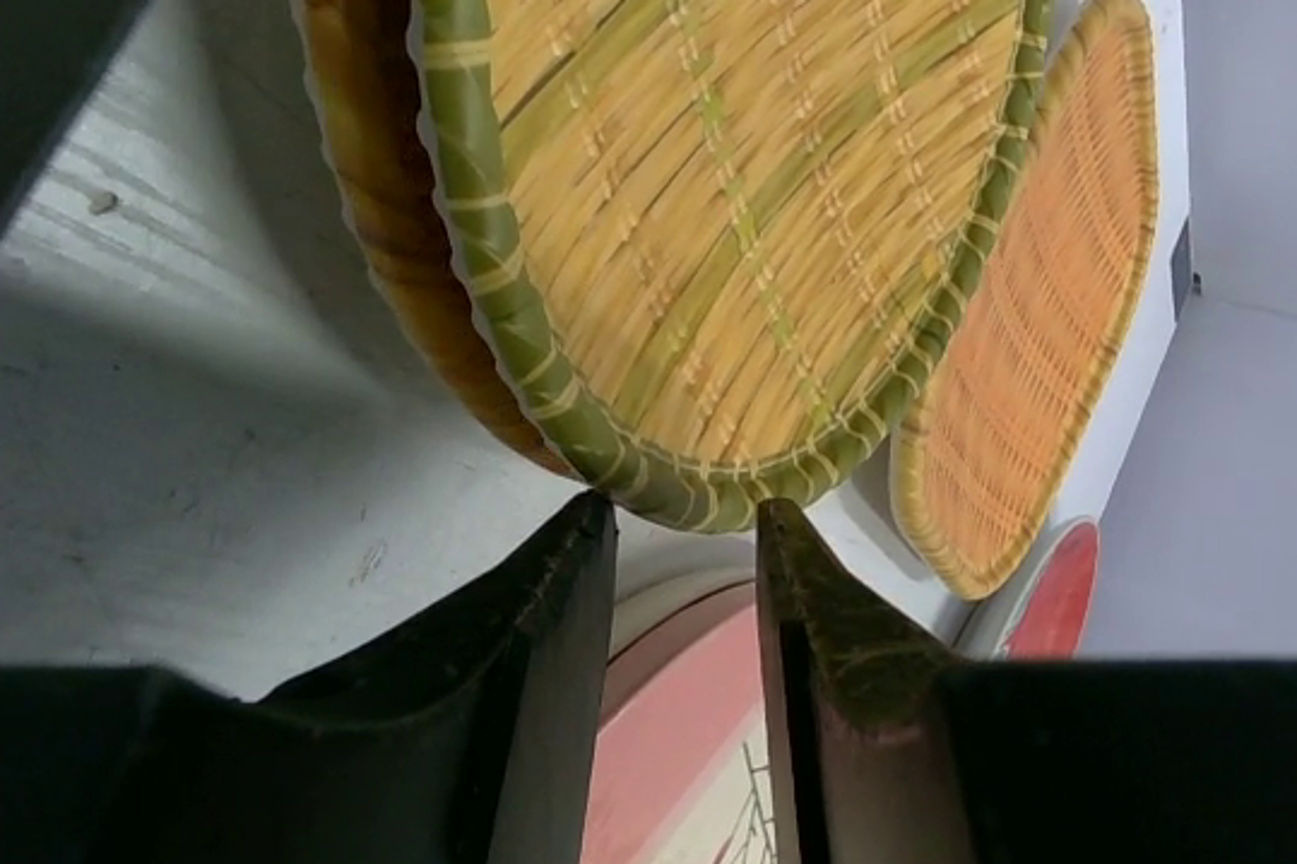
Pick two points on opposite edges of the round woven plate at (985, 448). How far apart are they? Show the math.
Physical span ≈ 20.0 cm
Opposite edges: (933, 568), (1151, 52)
Apparent span = √((1151 - 933)² + (568 - 52)²) = 560 px
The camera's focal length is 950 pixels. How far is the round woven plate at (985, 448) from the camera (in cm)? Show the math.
Distance from the camera = focal length × physical span / apparent span = 950 × 20.0 / 560 = 33.9 cm
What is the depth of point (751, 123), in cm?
17.2
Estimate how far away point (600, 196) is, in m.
0.146
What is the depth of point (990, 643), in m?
0.422
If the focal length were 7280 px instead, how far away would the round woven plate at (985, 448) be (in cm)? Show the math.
Distance from the camera = focal length × physical span / apparent span = 7280 × 20.0 / 560 = 260.0 cm
